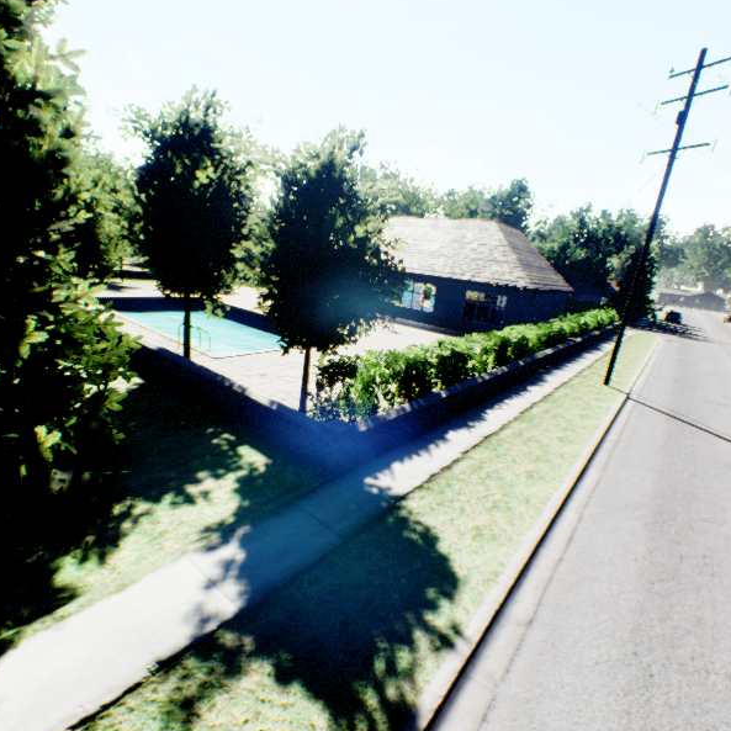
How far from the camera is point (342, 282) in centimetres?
754

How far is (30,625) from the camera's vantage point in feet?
12.9

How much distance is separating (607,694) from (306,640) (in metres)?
3.18

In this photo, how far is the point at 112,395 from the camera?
17.3ft

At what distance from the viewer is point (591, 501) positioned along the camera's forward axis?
785cm

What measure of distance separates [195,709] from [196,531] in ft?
8.18

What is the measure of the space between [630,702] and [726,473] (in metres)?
8.42

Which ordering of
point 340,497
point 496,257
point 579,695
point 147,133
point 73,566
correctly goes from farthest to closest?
point 496,257, point 147,133, point 340,497, point 73,566, point 579,695

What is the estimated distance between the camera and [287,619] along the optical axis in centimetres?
438

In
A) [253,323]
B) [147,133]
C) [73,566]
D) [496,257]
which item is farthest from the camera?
[496,257]

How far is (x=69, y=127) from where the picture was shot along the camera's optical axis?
499 centimetres

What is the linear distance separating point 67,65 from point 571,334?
2651 cm

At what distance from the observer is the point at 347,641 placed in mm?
4216

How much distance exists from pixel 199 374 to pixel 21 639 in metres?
6.84

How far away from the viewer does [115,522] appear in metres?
5.63

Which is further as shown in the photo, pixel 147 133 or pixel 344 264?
pixel 147 133

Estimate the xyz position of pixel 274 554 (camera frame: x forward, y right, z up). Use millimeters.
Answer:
(5295, -1236, -2543)

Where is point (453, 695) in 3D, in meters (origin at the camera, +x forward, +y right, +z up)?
(3.94, 0.87, -3.29)

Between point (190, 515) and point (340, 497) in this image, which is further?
point (340, 497)

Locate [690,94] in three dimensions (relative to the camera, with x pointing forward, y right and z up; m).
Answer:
(13.92, 11.29, 9.42)

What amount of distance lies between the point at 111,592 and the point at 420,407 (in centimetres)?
688

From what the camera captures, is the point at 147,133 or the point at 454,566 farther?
the point at 147,133

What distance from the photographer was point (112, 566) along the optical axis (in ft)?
16.0
